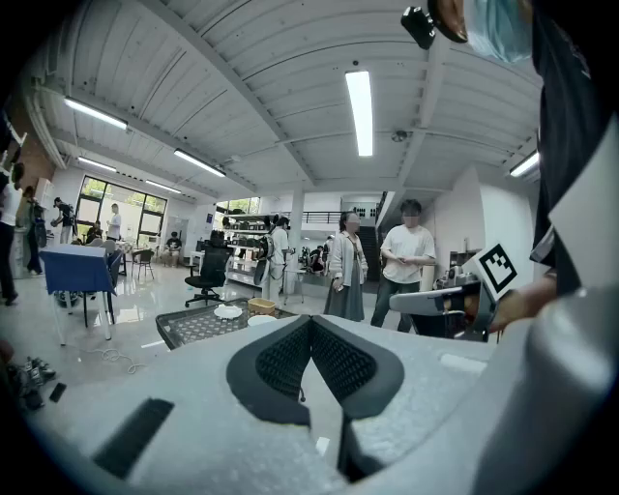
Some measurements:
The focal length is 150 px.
**Question:** What's the camera's distance to the spot at (380, 127) (feet)?
**Answer:** The depth is 5.5 feet.

**Question:** Depth check: which is nearer the camera, the spot at (213, 334) or the spot at (271, 189)?
**Answer:** Looks like the spot at (213, 334).

**Question:** Let me check the distance from the spot at (256, 220) to the spot at (227, 255). Give it in feet.
**Answer:** That's roughly 5.6 feet.

